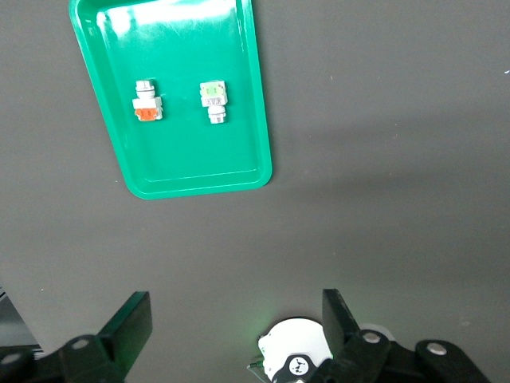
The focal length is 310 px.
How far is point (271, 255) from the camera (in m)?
0.630
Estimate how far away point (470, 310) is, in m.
0.658
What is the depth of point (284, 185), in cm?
56.4
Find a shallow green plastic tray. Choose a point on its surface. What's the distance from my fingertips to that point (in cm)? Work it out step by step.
Where the fingertips would meet: at (238, 311), depth ~ 16.4 cm
Shallow green plastic tray: at (179, 44), depth ~ 47.5 cm
Ahead = object depth - fingertip depth = 47.5 - 16.4 = 31.1 cm
Right of the fingertips ~ -11.0 cm
Down from the fingertips ~ -29.5 cm
Distance = sqrt(ahead**2 + right**2 + down**2) = sqrt(31.1**2 + (-11.0)**2 + (-29.5)**2) = 44.3 cm
